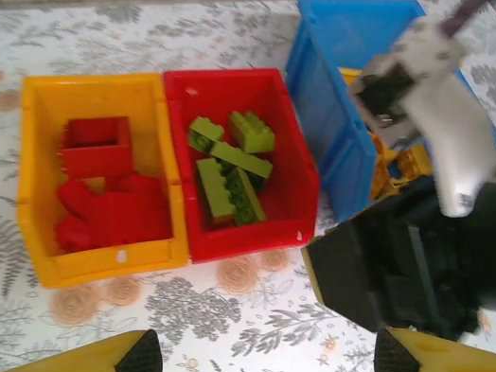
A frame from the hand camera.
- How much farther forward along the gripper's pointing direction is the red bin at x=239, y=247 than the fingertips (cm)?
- 22.0 centimetres
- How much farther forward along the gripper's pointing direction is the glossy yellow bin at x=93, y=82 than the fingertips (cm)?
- 28.2 centimetres
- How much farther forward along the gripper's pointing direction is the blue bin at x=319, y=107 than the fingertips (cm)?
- 33.0 centimetres
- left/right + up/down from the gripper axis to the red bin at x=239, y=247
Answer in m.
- 0.022 metres left, 0.105 metres down
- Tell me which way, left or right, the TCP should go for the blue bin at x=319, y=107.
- right
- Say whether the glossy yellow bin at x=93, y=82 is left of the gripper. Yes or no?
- yes
